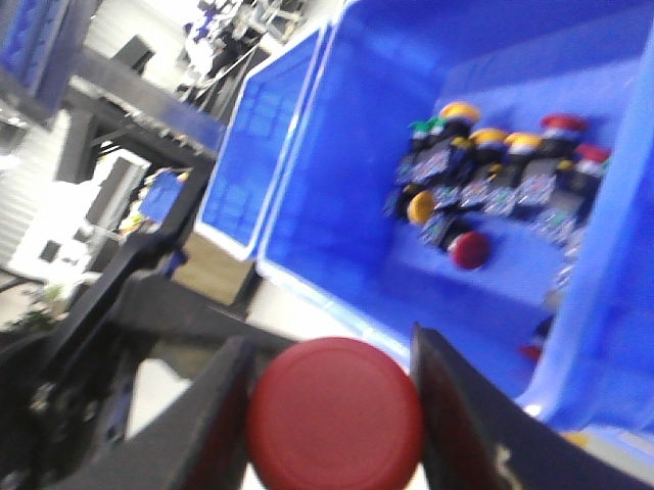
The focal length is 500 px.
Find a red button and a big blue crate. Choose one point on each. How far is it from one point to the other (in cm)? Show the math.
Red button: at (334, 418), depth ≈ 9.9 cm
Big blue crate: at (260, 135), depth ≈ 103.9 cm
Offset in the image plane ≈ 27.4 cm
Depth offset = 103.9 - 9.9 = 94.0 cm
Straight-line distance = √(offset in the image plane² + depth offset²) = √(27.4² + 94.0²) = 97.9 cm
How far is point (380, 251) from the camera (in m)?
0.642
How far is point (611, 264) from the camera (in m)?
0.204
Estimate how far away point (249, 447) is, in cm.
9.7
